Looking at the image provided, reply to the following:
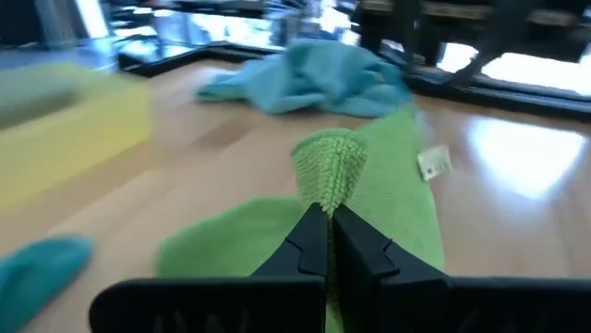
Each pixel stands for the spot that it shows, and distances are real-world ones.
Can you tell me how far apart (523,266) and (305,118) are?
29.6 centimetres

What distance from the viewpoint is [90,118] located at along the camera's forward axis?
312mm

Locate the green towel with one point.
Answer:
(388, 185)

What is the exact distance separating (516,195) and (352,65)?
0.901 ft

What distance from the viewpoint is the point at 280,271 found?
6.0 cm

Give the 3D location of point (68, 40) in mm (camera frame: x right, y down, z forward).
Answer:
(-3215, -1812, 4143)

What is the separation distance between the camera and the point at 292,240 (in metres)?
0.075

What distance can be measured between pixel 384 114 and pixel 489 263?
0.830 feet

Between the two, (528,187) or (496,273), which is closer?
(496,273)

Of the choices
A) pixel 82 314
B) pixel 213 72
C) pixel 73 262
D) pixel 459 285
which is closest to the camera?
pixel 459 285

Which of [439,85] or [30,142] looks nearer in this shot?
[30,142]

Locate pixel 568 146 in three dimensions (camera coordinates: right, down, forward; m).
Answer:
(0.344, -0.029, 0.377)

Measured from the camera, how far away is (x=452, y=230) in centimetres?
24.9

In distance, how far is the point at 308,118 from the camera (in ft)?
1.397

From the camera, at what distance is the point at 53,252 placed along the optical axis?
0.206m

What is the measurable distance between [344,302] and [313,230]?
0.020 metres

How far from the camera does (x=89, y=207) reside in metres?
0.262

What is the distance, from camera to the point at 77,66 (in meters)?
0.434
